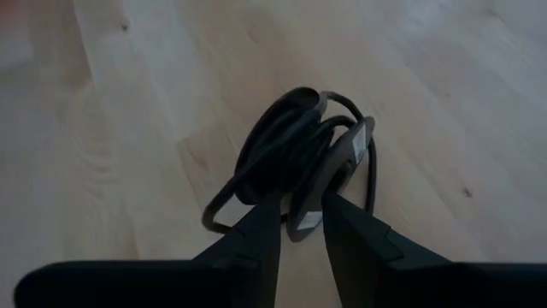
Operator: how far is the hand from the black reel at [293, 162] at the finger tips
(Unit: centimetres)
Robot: 1.7
